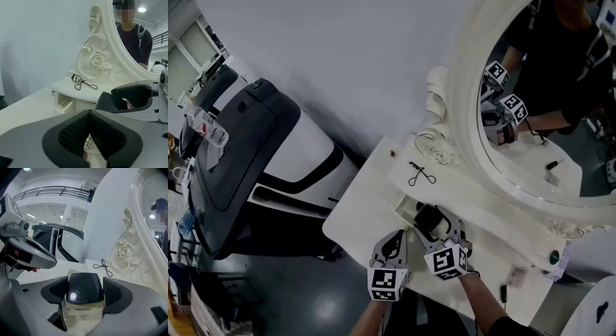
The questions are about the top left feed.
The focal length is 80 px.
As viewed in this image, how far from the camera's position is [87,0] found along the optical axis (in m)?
0.252

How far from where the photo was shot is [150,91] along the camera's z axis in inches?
5.20

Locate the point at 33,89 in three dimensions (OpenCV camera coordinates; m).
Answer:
(-0.313, 0.043, 0.481)

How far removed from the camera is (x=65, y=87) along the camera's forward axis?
0.823 feet

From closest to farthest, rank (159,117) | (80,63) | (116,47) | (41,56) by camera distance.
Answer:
1. (159,117)
2. (116,47)
3. (80,63)
4. (41,56)

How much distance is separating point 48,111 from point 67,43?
11.29 inches

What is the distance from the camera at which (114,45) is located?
0.273m

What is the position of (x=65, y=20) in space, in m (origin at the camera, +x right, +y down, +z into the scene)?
(-0.091, -0.287, 0.307)

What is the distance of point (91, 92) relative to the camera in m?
0.255

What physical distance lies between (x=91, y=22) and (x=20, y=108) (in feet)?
1.362

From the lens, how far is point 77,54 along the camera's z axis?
1.100 ft

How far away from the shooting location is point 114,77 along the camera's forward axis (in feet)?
1.054

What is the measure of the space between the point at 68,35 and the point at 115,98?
0.320m

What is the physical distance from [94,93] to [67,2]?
431mm

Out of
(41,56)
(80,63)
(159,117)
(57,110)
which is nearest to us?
(159,117)

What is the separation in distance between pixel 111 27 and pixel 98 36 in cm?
6.2

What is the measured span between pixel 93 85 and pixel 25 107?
25.1 cm

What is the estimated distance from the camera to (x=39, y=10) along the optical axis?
318 millimetres

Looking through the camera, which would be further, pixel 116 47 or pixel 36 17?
pixel 36 17

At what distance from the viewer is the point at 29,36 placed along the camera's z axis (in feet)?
1.234

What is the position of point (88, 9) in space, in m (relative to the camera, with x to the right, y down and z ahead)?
(0.016, -0.315, 0.264)

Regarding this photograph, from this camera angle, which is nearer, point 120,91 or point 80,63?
point 120,91

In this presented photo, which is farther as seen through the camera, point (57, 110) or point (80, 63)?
point (80, 63)
